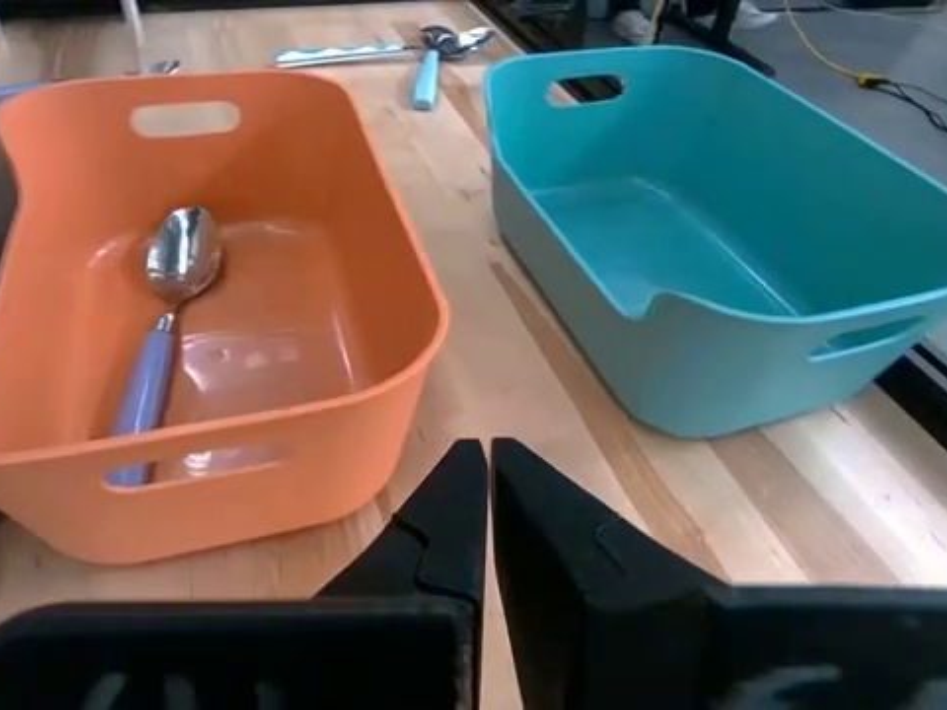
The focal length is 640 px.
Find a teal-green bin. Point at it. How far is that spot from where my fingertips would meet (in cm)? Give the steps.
Where the fingertips would meet: pixel (491, 466), depth: about 10.9 cm
Teal-green bin: pixel (746, 255), depth: about 33.6 cm
Ahead = object depth - fingertip depth = 33.6 - 10.9 = 22.7 cm
Right of the fingertips: about 15.6 cm
Down from the fingertips: about -7.2 cm
Straight-line distance = sqrt(ahead^2 + right^2 + down^2) = sqrt(22.7^2 + 15.6^2 + (-7.2)^2) = 28.5 cm
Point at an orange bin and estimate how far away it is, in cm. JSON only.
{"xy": [312, 332], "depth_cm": 28.3}
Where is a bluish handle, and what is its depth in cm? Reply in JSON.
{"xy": [150, 373], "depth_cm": 25.0}
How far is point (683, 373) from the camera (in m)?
0.228
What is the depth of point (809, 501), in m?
0.241
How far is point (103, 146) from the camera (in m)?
0.288
